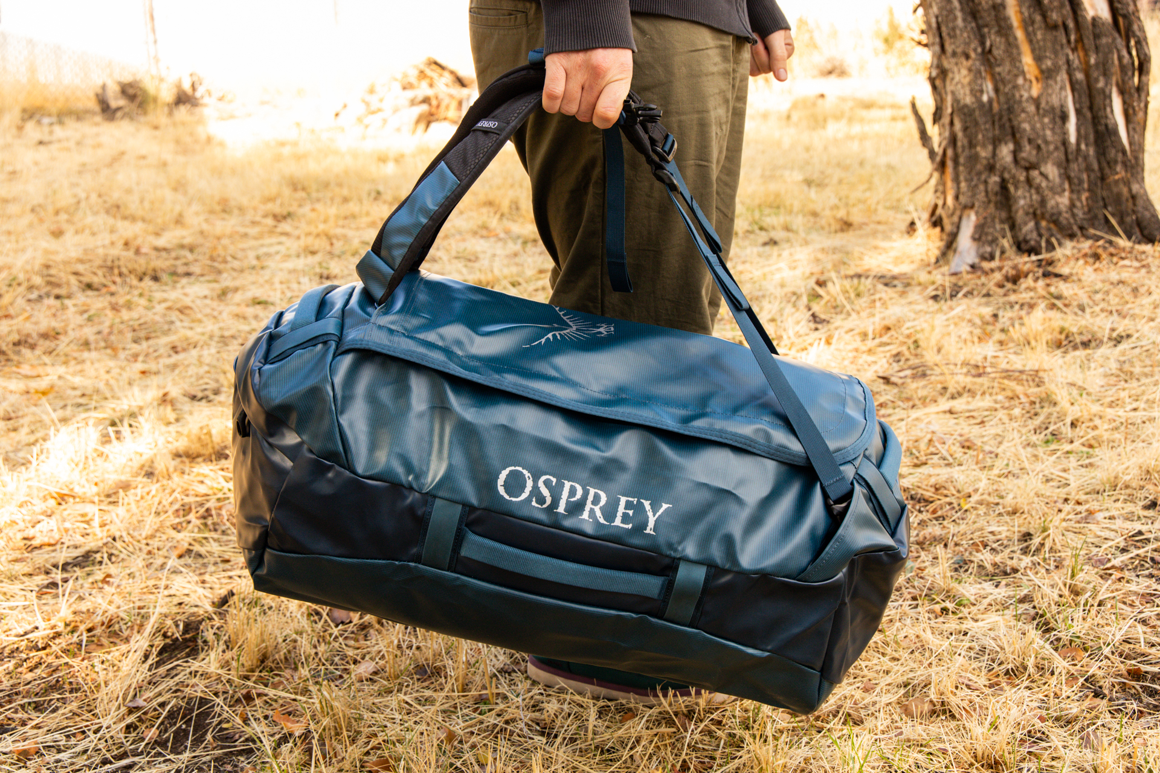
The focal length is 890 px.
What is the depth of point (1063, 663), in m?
0.935
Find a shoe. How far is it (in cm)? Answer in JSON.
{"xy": [611, 683], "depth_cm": 94.5}
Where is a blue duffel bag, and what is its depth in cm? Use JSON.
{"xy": [567, 462], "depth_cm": 72.0}
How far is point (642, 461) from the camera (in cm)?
72.7
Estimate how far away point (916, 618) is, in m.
1.047
